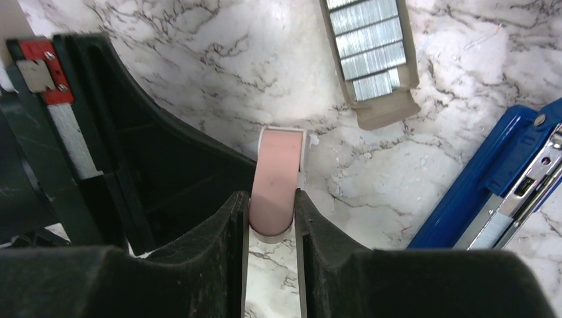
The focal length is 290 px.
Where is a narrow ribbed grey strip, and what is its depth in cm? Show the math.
Position in the image: (379, 34)
Edges: (337, 47), (400, 28)
Size in pixels = sqrt((400 - 337)**2 + (47 - 28)**2) = 66 px
Actual size ~ 3.4 cm
Distance = focal length * actual size / size in pixels = 290 * 3.4 / 66 = 14.9 cm
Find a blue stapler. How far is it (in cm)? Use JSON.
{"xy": [509, 177], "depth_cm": 14.3}
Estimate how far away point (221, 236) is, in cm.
8.7
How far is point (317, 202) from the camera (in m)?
0.196
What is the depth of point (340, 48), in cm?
16.2
